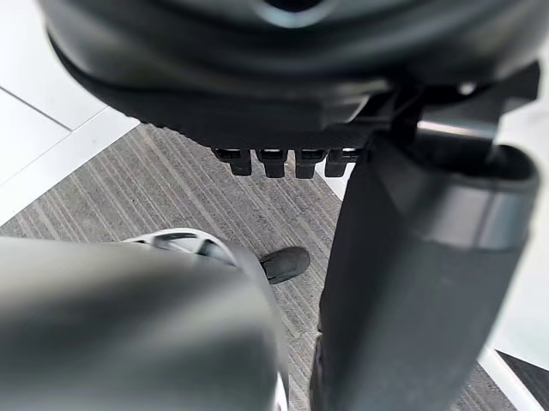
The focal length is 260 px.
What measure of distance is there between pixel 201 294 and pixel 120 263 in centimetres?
4.4

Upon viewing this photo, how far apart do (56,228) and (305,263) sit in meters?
0.603

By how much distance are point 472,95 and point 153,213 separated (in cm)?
66.3

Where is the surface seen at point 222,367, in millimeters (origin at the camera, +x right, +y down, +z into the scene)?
(-27, 62, 106)

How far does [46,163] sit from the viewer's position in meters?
0.571

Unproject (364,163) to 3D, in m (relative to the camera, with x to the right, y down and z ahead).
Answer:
(0.017, -0.012, 0.056)

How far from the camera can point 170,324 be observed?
107 millimetres

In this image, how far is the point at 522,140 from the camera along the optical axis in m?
0.174

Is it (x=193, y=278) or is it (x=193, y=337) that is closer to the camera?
(x=193, y=337)

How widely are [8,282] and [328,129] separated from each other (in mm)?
138

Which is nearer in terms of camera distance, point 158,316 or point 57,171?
point 158,316

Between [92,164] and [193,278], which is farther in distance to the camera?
[92,164]

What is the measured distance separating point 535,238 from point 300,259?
0.406 m

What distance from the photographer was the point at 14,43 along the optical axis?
0.368 metres

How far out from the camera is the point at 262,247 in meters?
0.590

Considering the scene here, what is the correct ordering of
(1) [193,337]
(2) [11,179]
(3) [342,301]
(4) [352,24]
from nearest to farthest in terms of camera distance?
(4) [352,24]
(3) [342,301]
(1) [193,337]
(2) [11,179]

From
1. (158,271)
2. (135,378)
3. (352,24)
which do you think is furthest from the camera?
(158,271)

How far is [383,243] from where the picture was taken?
4.8 cm

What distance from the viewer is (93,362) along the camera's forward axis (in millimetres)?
81

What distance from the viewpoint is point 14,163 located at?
1.720ft

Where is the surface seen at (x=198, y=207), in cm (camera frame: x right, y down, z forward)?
(-20.9, -2.5, 60.7)

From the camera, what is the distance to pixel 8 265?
0.384ft

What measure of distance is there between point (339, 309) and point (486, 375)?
2.271 ft
